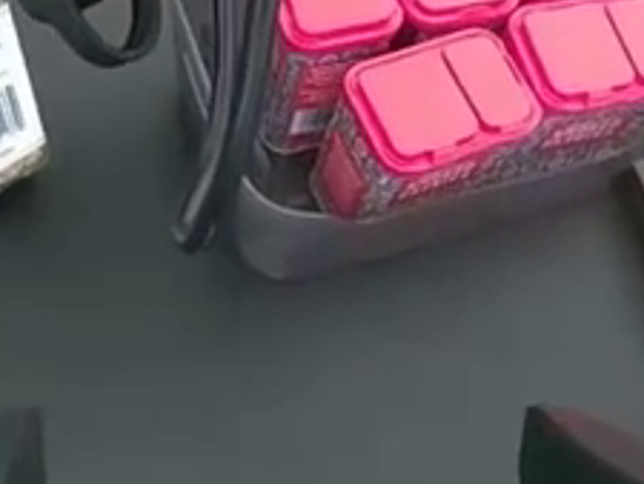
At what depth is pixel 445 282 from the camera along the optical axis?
41.6 cm

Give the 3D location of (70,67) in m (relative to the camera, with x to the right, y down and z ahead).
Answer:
(-0.120, -0.082, 0.428)

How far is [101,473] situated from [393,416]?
122 millimetres

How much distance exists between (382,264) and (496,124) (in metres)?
0.093

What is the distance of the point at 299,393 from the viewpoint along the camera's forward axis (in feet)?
1.257

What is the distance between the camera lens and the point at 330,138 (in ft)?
1.220

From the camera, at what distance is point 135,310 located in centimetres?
38.5

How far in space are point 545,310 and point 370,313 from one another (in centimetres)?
7.8

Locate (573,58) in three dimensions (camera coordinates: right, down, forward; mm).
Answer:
(92, -68, 366)

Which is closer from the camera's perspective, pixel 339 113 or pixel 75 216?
pixel 339 113

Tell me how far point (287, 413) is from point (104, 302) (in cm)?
9.0

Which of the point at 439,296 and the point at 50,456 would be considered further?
the point at 439,296

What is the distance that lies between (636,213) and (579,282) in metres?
0.044

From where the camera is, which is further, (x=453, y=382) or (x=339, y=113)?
(x=453, y=382)

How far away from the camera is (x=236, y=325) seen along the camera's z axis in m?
0.391

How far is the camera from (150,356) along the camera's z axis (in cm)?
37.8

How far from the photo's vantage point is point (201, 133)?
39.5 centimetres

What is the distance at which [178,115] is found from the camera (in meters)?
0.427

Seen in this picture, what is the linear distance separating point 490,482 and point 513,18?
184 mm

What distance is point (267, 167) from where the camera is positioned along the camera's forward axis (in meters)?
0.408

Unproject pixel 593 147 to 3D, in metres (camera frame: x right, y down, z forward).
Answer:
(0.106, -0.037, 0.389)
